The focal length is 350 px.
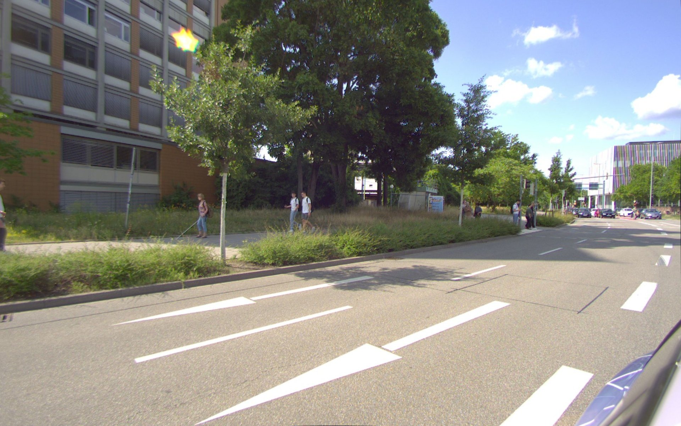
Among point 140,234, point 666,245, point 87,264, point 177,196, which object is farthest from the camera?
point 177,196

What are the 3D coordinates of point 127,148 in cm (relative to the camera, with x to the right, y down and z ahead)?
(-1370, -383, 2314)

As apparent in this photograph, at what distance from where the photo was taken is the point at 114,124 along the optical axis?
1320 inches

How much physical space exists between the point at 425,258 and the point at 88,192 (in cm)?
1914

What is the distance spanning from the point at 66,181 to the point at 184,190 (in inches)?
284

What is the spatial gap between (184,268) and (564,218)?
1277 inches

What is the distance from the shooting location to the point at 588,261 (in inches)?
388

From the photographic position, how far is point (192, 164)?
25.7m

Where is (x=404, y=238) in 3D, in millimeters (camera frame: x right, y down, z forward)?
(2375, 978, 12135)

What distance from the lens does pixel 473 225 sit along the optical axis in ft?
54.5

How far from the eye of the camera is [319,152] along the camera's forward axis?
748 inches

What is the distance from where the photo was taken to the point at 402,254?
36.6 feet

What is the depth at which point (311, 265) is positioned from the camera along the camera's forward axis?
8.76 m

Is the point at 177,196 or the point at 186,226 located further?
the point at 177,196

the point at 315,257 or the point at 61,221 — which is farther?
the point at 61,221

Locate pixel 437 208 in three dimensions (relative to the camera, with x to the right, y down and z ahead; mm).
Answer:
(8276, -3, 28695)

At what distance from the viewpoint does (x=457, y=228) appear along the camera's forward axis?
557 inches

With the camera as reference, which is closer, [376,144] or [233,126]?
[233,126]

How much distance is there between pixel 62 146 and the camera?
61.4 ft

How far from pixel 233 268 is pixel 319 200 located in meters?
26.3

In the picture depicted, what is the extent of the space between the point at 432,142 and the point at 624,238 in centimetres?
1030

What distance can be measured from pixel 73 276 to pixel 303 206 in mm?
9527

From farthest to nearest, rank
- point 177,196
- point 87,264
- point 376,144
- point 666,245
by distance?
point 177,196 > point 376,144 > point 666,245 > point 87,264
